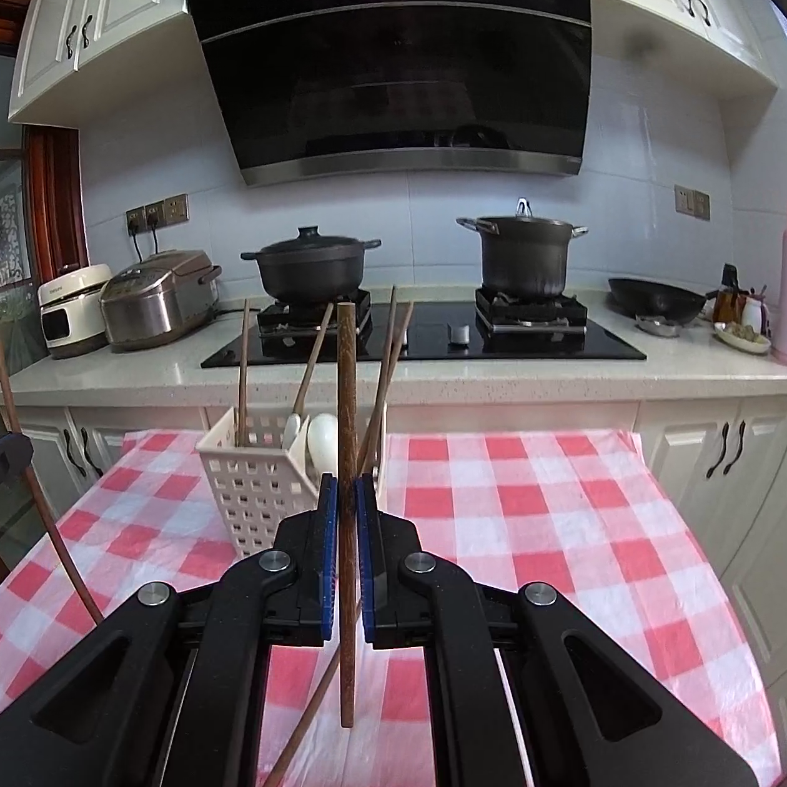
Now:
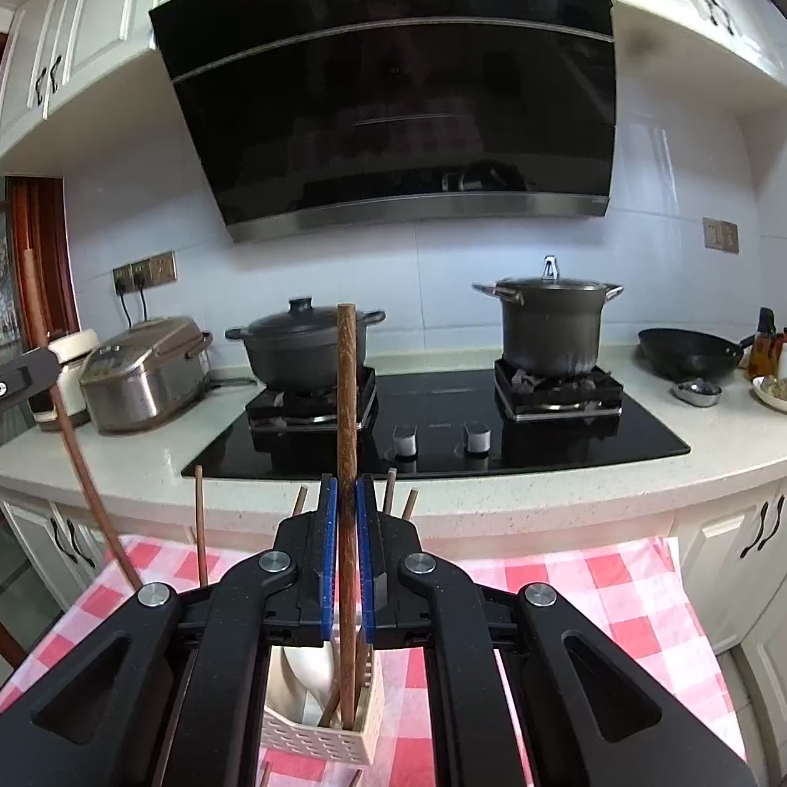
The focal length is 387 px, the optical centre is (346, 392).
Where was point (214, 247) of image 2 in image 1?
[226, 190]
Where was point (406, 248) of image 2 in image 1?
[400, 195]
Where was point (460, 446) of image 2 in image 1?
[444, 340]
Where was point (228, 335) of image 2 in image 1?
[243, 256]
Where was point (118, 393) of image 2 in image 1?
[136, 310]
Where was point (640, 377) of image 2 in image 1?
[610, 315]
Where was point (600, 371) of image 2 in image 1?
[566, 297]
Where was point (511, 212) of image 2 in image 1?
[494, 166]
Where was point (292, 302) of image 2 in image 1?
[301, 229]
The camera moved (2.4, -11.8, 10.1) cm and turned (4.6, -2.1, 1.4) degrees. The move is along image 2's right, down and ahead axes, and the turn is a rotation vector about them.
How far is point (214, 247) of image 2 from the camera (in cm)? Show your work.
Same point in image 1: (226, 190)
Lens distortion: too large to triangulate
Depth: about 97.3 cm
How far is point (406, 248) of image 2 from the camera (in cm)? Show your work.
Same point in image 1: (400, 195)
Lens distortion: too large to triangulate
Depth: about 89.3 cm
